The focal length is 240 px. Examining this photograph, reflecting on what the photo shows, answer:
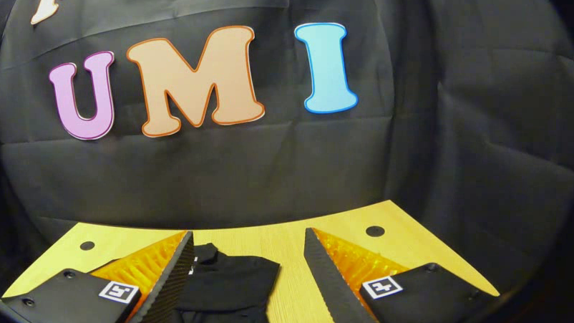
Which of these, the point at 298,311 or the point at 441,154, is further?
the point at 441,154

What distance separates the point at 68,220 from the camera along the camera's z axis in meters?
0.573

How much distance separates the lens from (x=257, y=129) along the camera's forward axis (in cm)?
63.9

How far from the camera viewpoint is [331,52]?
2.041ft

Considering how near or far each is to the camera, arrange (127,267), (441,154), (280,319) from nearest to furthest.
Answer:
(127,267), (280,319), (441,154)

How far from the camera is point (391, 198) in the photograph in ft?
2.700

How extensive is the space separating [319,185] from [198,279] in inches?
18.19

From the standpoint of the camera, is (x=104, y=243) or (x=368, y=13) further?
(x=368, y=13)

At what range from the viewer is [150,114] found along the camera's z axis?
21.87 inches

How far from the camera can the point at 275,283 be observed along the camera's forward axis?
0.439 m

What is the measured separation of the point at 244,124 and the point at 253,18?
1.137 ft

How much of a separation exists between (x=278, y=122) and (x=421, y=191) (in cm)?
69.8

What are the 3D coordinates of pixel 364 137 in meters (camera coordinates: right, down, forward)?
(0.247, -0.083, 0.713)

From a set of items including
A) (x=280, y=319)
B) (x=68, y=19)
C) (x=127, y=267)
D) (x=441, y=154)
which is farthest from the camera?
(x=441, y=154)

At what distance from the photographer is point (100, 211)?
60.3 centimetres

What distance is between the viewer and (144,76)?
516mm

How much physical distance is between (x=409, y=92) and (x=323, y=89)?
334 millimetres

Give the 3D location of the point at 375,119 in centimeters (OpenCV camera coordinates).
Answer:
(28.6, -14.3, 70.5)

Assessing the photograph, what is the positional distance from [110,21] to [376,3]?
0.882 metres

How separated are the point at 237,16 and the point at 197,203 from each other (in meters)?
0.633

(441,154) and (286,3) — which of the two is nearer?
(286,3)

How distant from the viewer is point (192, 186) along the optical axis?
2.123 feet

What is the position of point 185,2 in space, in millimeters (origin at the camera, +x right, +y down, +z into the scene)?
(-268, -522, 487)
